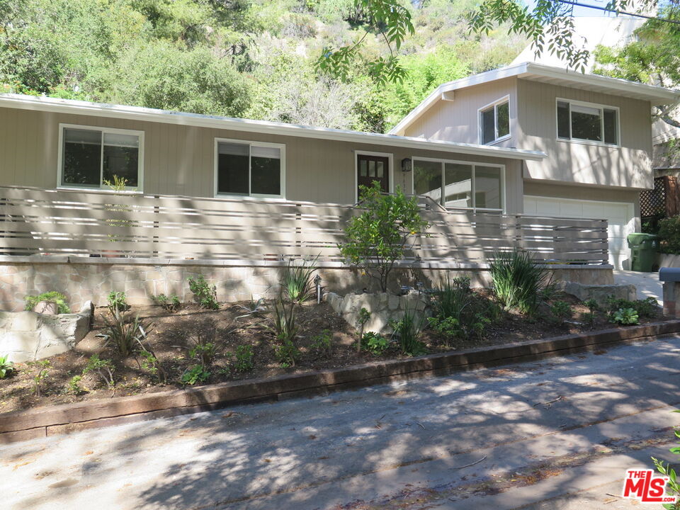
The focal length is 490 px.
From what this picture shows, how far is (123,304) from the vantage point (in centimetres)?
686

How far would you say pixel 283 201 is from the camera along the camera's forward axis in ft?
32.9

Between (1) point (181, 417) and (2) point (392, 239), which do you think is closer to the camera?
(1) point (181, 417)

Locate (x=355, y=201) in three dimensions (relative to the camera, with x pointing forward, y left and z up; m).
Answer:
(11.26, -0.37, 1.23)

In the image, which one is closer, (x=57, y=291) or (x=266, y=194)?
(x=57, y=291)

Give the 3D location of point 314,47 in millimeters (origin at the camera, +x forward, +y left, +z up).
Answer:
(35906, 1894, 15177)

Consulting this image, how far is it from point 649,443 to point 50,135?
10.3 m

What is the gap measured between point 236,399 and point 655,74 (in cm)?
1964

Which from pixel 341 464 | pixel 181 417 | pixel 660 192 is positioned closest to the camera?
pixel 341 464

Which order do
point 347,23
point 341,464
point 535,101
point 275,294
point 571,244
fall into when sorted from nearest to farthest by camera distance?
point 341,464 < point 275,294 < point 571,244 < point 535,101 < point 347,23

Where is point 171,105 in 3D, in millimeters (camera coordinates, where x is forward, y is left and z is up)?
(19547, 6737, 5946)

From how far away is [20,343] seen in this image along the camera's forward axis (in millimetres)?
5387

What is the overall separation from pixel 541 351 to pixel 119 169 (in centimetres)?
840

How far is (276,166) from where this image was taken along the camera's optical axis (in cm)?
1084

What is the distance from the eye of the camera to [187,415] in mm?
4684

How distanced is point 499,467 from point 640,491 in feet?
2.73

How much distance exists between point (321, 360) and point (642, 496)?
373 centimetres

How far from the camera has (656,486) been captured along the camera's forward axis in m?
2.46

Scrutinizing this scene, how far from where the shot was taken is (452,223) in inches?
376

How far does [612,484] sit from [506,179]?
10.8 meters

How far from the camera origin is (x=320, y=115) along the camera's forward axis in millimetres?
22969

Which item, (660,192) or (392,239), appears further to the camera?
(660,192)

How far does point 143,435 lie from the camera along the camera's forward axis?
13.7 ft
